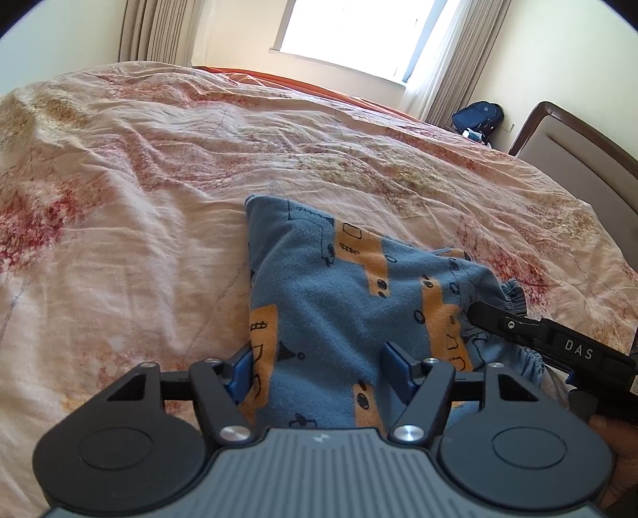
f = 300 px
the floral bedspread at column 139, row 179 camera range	9 inches
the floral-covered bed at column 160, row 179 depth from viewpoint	9 inches
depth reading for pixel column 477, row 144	30 inches
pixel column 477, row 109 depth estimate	78 inches
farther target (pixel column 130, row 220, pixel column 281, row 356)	pixel column 130, row 220
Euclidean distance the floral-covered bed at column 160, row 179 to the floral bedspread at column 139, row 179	1 inch
